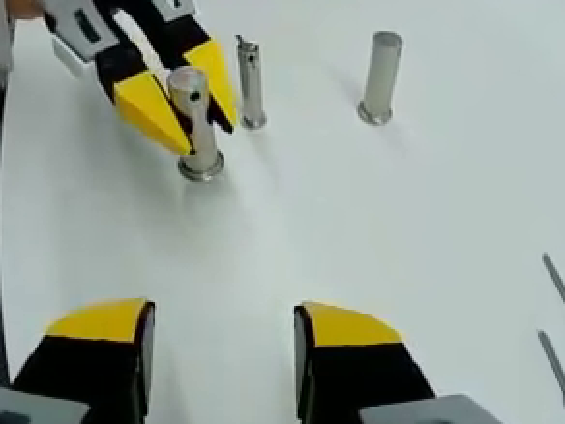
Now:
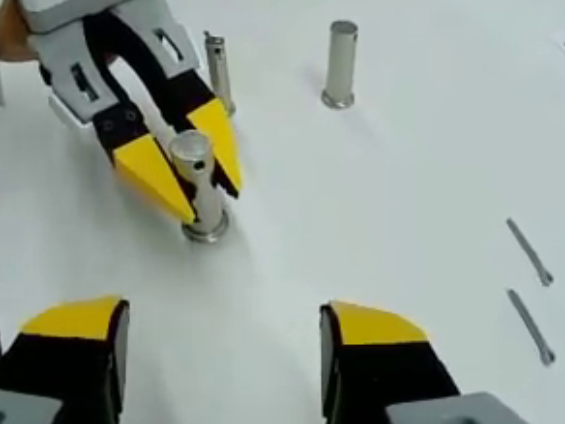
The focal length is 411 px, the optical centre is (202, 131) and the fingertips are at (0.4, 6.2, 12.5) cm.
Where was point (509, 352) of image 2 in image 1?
[532, 393]
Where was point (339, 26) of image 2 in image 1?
[382, 37]
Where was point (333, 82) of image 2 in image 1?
[372, 95]
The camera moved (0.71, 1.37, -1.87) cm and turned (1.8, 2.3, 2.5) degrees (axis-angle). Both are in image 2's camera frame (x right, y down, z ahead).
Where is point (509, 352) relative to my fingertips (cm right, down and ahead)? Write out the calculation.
Match in image 1: (532, 393)
Lens distortion: too large to triangulate
Depth ≈ 14.5 cm
Right of the camera ≈ 15.9 cm
Down from the camera ≈ 11.4 cm
Offset = (right, down, depth) − fingertips = (15.9, 11.4, 14.5) − (0.4, 6.2, 12.5) = (15.5, 5.2, 2.0) cm
Between the fingers? no
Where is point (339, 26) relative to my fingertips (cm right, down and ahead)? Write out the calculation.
Match in image 1: (382, 37)
Lens distortion: too large to triangulate
Depth ≈ 26.9 cm
Right of the camera ≈ 9.5 cm
Down from the camera ≈ -7.4 cm
Offset = (right, down, depth) − fingertips = (9.5, -7.4, 26.9) − (0.4, 6.2, 12.5) = (9.1, -13.6, 14.4) cm
Between the fingers? no
